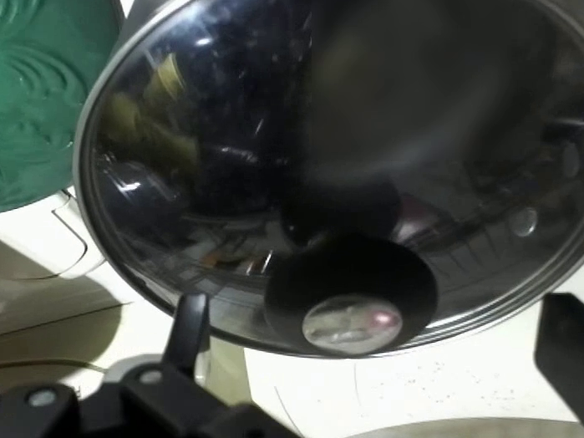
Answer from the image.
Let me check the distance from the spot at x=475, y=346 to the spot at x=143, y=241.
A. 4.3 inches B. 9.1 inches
B.
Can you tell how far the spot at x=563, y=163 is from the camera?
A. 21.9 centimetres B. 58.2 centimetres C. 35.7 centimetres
A.
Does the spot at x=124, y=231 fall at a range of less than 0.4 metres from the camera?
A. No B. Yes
B.
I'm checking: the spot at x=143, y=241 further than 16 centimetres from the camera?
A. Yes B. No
A.
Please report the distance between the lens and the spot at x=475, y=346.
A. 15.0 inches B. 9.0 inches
A.
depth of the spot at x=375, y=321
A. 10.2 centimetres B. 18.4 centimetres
B.
